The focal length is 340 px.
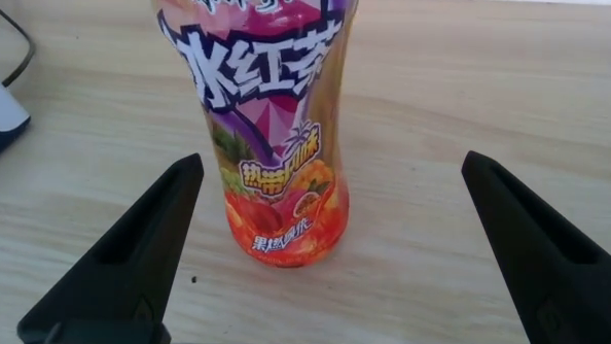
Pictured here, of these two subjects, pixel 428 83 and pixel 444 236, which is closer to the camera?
pixel 444 236

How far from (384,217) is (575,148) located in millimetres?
153

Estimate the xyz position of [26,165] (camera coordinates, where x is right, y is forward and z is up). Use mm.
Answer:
(-205, 243, 5)

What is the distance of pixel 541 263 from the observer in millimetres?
78

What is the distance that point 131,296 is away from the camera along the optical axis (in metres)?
0.07

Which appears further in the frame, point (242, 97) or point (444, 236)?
point (444, 236)

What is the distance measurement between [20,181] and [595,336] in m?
0.31

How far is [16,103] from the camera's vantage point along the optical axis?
0.854 ft

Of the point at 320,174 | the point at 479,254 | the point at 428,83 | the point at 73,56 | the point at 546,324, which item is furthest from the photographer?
the point at 73,56

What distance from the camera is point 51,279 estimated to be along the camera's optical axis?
180 millimetres

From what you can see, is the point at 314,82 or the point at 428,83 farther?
the point at 428,83

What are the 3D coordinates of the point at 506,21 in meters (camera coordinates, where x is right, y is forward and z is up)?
(0.221, 0.365, 0.166)

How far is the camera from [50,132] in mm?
269

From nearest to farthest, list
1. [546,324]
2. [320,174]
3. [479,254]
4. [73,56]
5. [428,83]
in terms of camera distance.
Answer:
[546,324] → [320,174] → [479,254] → [428,83] → [73,56]

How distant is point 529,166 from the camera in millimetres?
221

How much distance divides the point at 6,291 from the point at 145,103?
6.63 inches

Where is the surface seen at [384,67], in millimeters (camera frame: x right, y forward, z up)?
(72, 312, 97)

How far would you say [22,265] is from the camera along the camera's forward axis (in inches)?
7.36

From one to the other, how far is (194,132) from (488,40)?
11.86 inches

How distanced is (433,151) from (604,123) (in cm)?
13.8

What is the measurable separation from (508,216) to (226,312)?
0.13m

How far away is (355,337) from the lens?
153 millimetres

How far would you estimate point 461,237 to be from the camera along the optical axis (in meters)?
0.19
